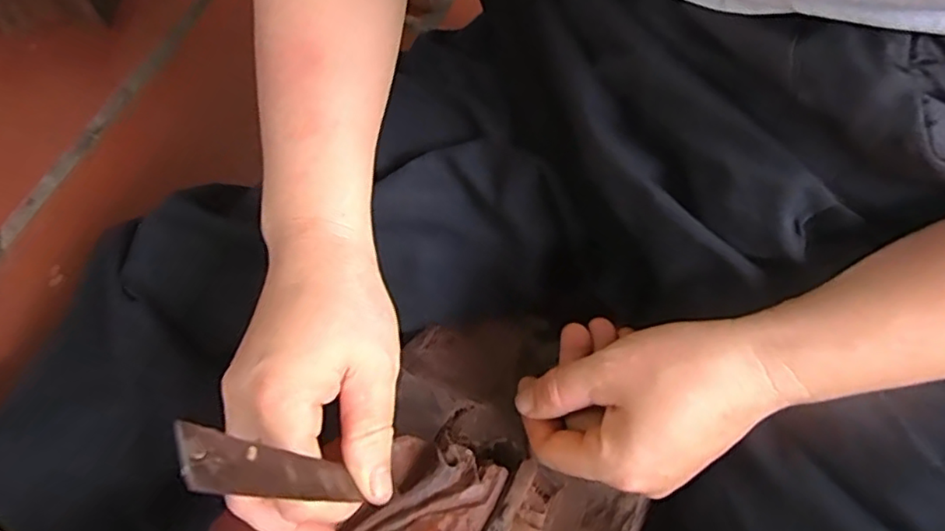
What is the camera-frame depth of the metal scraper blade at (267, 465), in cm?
22.0
